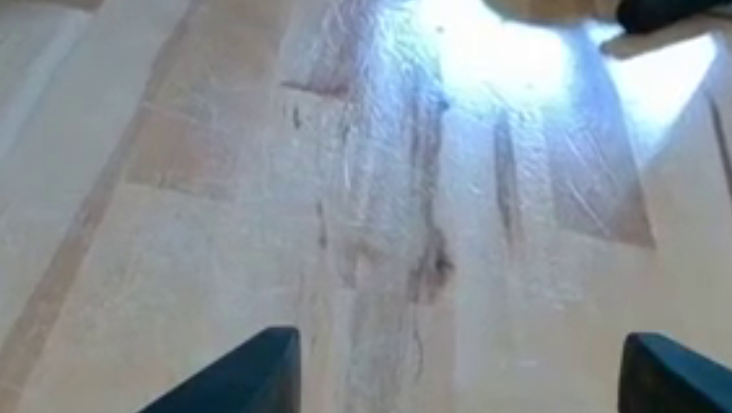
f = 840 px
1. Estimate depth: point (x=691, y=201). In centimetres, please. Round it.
39
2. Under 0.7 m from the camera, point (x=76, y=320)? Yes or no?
Yes.
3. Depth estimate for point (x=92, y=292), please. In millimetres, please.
277
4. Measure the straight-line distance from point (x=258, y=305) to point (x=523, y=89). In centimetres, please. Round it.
20
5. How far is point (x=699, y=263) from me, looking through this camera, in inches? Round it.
14
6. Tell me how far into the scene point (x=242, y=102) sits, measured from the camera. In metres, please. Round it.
0.37
